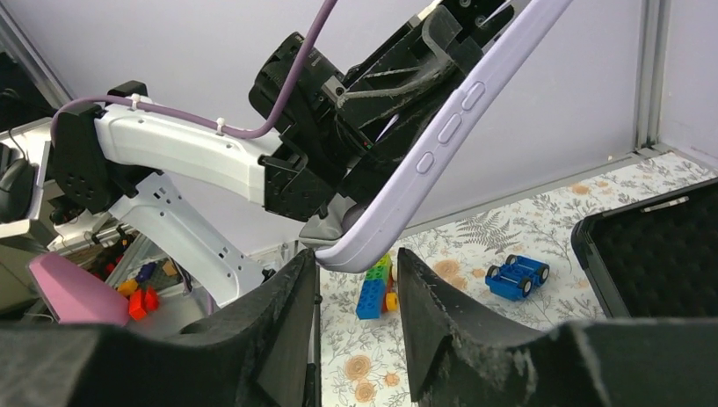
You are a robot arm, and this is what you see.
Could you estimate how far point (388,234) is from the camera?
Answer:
108 millimetres
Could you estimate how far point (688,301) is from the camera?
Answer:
354 millimetres
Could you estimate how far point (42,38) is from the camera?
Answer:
620 millimetres
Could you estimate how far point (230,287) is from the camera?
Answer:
475 millimetres
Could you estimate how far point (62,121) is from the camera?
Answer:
363 millimetres
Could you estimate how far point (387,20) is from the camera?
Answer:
649 millimetres
